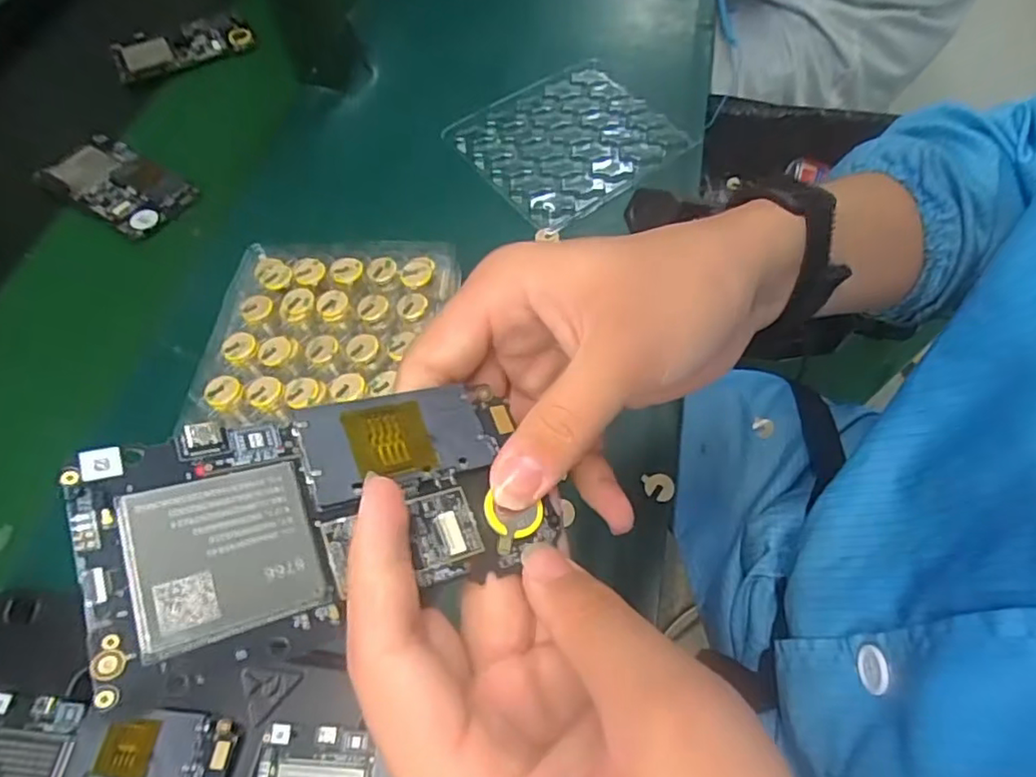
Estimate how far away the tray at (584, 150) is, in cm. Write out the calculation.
Opposite edges: (443, 132), (695, 143)
Actual span ≈ 21.2 cm
Apparent span = sqrt((695 - 443)^2 + (143 - 132)^2) = 252 px
Focal length ≈ 620 px
Distance from the camera = focal length * actual span / apparent span = 620 * 21.2 / 252 = 52.2 cm
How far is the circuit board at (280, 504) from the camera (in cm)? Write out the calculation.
Opposite edges: (81, 597), (562, 526)
Actual span ≈ 14.4 cm
Apparent span = sqrt((562 - 81)^2 + (597 - 526)^2) = 486 px
Distance from the camera = focal length * actual span / apparent span = 620 * 14.4 / 486 = 18.4 cm
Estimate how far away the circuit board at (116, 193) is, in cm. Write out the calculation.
Opposite edges: (33, 174), (198, 194)
Actual span ≈ 13.3 cm
Apparent span = sqrt((198 - 33)^2 + (194 - 174)^2) = 166 px
Distance from the camera = focal length * actual span / apparent span = 620 * 13.3 / 166 = 49.7 cm
